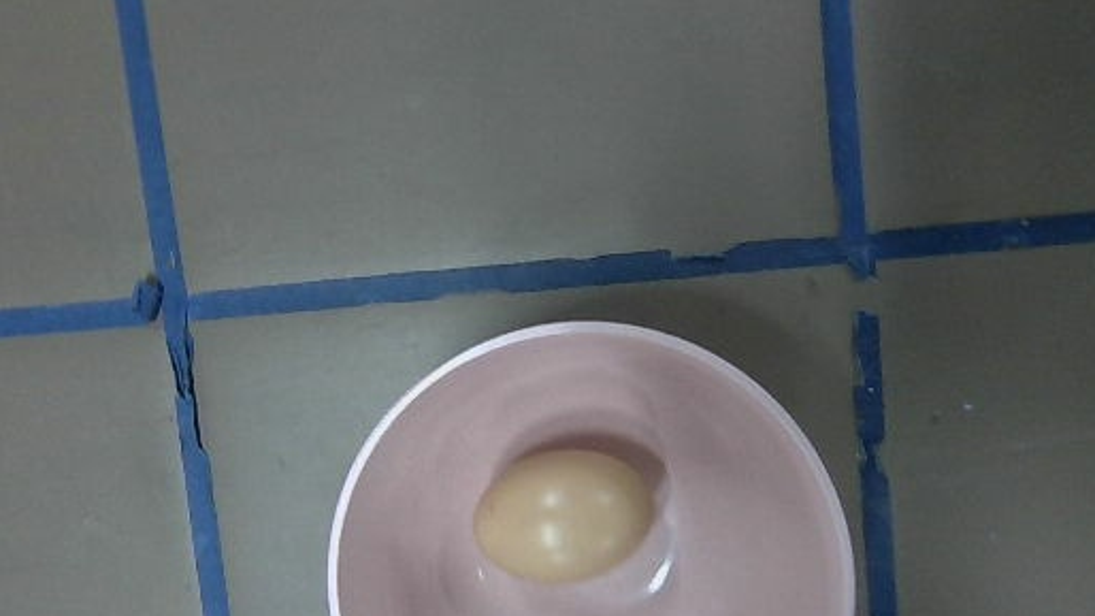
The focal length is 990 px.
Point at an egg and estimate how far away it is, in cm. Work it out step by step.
Location: (561, 516)
Endpoints: (476, 512), (657, 512)
Apparent size = 657 − 476 = 181 px
Real size ≈ 5.8 cm
Distance from the camera = focal length × real size ÷ apparent size = 990 × 5.8 ÷ 181 = 31.7 cm
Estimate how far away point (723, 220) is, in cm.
33.5
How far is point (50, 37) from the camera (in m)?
0.341
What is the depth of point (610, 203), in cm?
33.7
